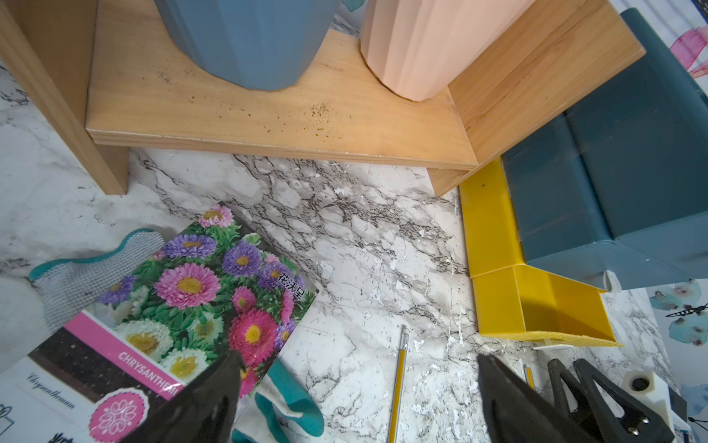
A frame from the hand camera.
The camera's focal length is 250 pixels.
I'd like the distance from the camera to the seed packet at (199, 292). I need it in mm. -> Around 177 mm
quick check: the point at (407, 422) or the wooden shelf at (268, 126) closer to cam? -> The wooden shelf at (268, 126)
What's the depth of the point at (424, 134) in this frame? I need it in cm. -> Around 27.1 cm
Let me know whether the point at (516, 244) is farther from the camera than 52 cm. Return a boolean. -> False
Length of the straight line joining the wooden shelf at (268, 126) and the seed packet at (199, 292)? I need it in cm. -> Around 12.3 cm
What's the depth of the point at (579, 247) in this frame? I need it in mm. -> Around 225 mm
